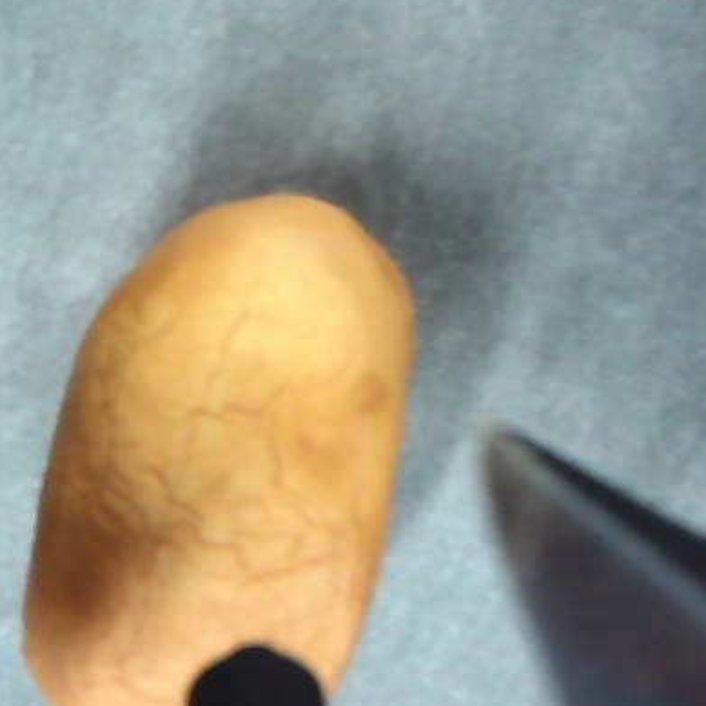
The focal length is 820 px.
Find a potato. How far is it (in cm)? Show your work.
Location: (222, 463)
Edges: (55, 435), (390, 488)
Size in pixels = sqrt((390 - 55)**2 + (488 - 435)**2) = 339 px
Physical size ~ 5.0 cm
Distance = focal length * physical size / size in pixels = 820 * 5.0 / 339 = 12.1 cm
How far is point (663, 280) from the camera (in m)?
0.156
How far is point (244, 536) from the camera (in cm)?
11.0
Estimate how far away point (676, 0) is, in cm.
15.3
